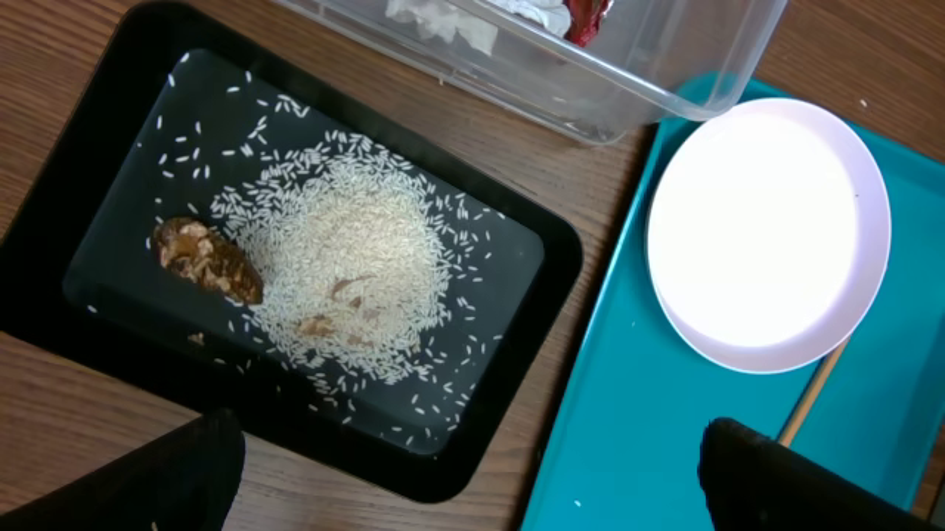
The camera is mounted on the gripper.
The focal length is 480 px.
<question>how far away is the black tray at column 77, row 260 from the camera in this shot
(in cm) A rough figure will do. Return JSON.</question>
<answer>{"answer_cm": 27}</answer>
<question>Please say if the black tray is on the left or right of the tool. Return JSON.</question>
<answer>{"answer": "left"}</answer>
